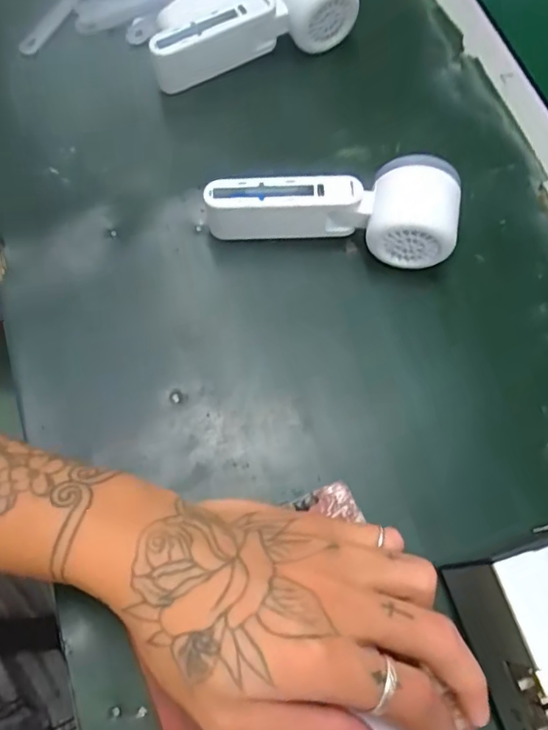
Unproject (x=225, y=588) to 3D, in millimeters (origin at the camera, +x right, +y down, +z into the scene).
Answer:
(-20, 91, 234)

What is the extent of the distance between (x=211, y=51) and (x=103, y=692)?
1.463ft

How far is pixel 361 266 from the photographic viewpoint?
1.319ft

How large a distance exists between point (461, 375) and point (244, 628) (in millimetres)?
228

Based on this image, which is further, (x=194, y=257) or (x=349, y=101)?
(x=349, y=101)

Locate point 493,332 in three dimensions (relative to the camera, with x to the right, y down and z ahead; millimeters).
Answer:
(151, -23, 393)

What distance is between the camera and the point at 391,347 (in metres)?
0.383

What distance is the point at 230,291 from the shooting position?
400 mm

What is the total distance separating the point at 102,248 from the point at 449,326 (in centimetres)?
24.6

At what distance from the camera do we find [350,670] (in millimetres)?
218

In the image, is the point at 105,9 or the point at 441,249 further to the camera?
the point at 105,9

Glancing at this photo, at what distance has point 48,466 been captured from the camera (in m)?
0.273

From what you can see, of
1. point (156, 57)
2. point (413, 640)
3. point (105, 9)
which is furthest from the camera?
point (105, 9)

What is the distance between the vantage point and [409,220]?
1.185ft

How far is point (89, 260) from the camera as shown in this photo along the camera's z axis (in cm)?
39.8

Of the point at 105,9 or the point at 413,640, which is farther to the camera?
the point at 105,9

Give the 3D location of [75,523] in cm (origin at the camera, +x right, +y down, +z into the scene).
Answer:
(-8.7, 7.0, 25.2)

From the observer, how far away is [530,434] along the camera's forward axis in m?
0.366

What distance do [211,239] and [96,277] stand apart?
0.276 ft

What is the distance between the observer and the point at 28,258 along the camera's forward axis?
0.387 meters

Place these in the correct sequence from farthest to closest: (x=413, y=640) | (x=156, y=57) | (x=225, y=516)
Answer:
1. (x=156, y=57)
2. (x=225, y=516)
3. (x=413, y=640)

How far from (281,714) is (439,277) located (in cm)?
29.5

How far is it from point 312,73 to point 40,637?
1.709ft
